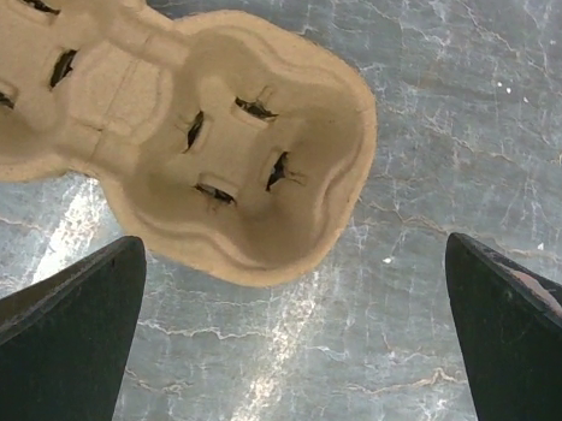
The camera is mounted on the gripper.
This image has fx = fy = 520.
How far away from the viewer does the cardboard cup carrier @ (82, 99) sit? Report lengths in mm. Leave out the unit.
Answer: 200
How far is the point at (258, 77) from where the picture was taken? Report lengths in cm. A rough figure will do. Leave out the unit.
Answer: 23
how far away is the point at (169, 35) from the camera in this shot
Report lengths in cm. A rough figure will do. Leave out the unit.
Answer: 21
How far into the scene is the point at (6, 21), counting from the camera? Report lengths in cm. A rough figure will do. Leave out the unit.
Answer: 23
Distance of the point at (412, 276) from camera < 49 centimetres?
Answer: Yes.
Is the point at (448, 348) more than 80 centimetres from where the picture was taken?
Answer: No.
